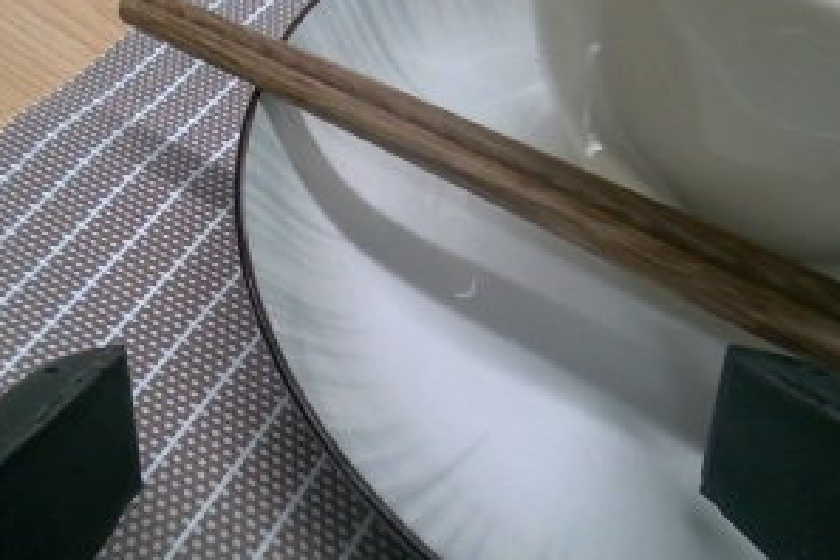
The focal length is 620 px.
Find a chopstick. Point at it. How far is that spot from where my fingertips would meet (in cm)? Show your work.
Where the fingertips would meet: at (412, 368), depth ≈ 11.2 cm
Chopstick: at (555, 193), depth ≈ 9.7 cm
Forward = object depth - fingertip depth = 9.7 - 11.2 = -1.5 cm
Right of the fingertips ≈ 2.1 cm
Down from the fingertips ≈ -2.8 cm
Straight-line distance = √(forward² + right² + down²) = √((-1.5)² + 2.1² + (-2.8)²) = 3.8 cm
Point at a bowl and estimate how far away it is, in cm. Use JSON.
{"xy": [756, 91], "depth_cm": 7.0}
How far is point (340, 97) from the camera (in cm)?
10.9
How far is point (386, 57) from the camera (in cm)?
13.9
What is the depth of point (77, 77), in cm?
16.3
